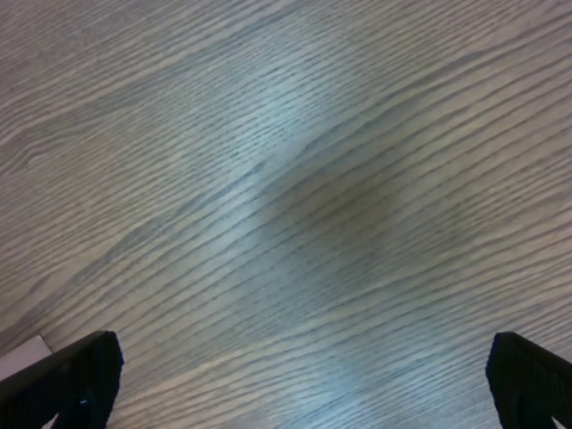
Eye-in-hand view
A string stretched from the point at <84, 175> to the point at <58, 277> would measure 8.3 centimeters.
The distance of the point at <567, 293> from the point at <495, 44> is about 19.0 centimeters.
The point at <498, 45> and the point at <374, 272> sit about 18.0 centimeters from each other.
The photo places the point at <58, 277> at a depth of 30.5 centimeters.
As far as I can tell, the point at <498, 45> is 25.7 centimeters from the camera.
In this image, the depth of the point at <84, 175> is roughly 29.1 centimeters.
